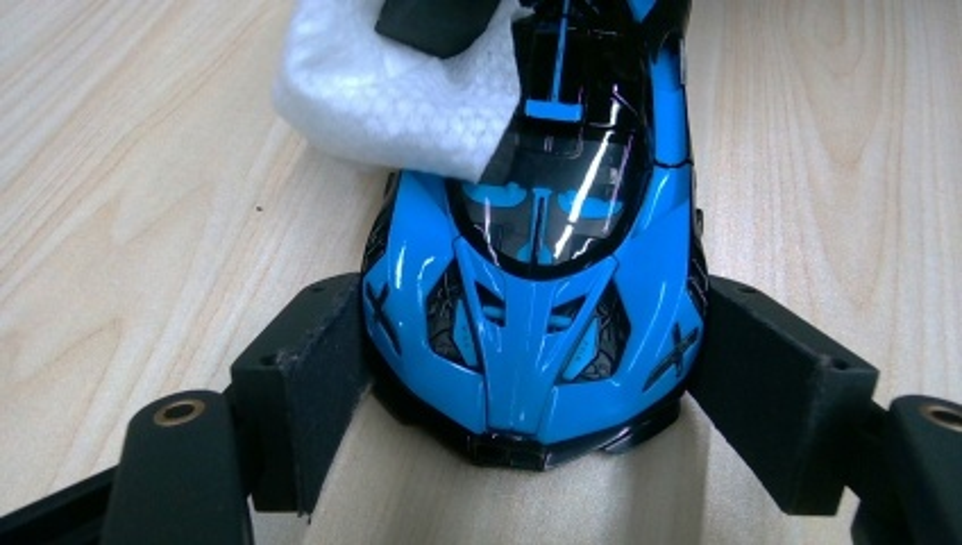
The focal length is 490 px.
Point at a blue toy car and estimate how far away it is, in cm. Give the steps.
Pixel: (536, 275)
Edges: (368, 247), (699, 225)
Apparent span = √((699 - 368)² + (247 - 225)²) = 332 px
Real span ≈ 5.9 cm
Depth = focal length · real span / apparent span = 490 · 5.9 / 332 = 8.7 cm
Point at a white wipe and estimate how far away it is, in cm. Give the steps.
Pixel: (391, 107)
Edges: (280, 79), (518, 92)
Apparent span = √((518 - 280)² + (92 - 79)²) = 238 px
Real span ≈ 4.5 cm
Depth = focal length · real span / apparent span = 490 · 4.5 / 238 = 9.3 cm
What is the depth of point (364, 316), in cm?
8.7
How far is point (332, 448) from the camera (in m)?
0.075
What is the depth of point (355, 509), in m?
0.097
